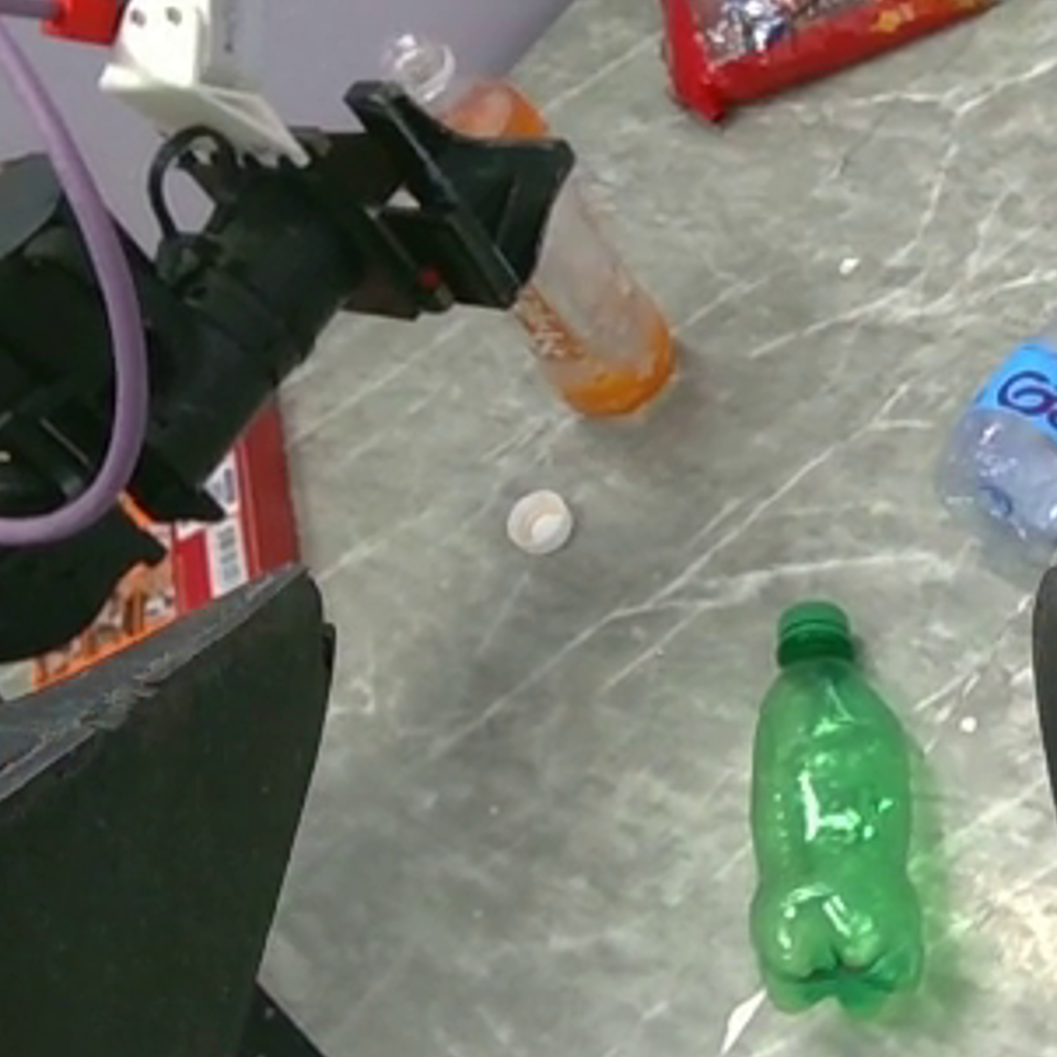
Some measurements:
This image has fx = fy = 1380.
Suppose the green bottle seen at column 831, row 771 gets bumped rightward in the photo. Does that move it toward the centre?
no
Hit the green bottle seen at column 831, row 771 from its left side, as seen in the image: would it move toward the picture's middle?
no
